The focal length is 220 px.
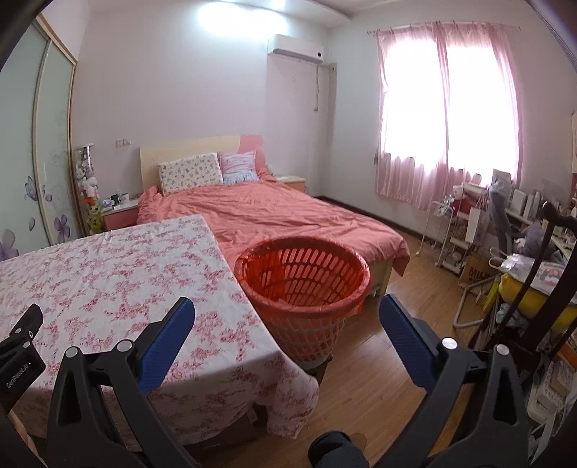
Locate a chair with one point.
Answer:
(505, 230)

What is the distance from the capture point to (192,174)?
206.7 cm

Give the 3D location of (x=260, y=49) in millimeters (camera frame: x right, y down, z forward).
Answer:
(-349, -2383, 2102)

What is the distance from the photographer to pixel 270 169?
9.314 ft

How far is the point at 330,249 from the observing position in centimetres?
54.6

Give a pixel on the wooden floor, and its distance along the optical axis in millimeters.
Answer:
(378, 363), 915 millimeters

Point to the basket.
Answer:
[303, 284]

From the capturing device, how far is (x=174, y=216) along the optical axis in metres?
1.404

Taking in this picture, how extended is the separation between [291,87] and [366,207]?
1.944 metres

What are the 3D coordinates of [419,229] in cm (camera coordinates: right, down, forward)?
(151.1, -6.4, 223.9)

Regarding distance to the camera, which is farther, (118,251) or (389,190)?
(389,190)

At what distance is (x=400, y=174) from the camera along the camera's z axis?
7.378 feet

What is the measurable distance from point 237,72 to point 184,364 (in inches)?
113.40

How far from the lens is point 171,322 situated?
0.275 ft

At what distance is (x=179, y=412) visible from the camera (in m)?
0.205

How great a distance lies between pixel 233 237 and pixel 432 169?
204.8 centimetres

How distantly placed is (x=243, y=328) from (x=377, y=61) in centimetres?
317.7

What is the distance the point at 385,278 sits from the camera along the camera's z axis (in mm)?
1360

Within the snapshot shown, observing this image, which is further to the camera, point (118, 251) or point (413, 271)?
point (413, 271)

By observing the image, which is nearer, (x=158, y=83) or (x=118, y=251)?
(x=118, y=251)
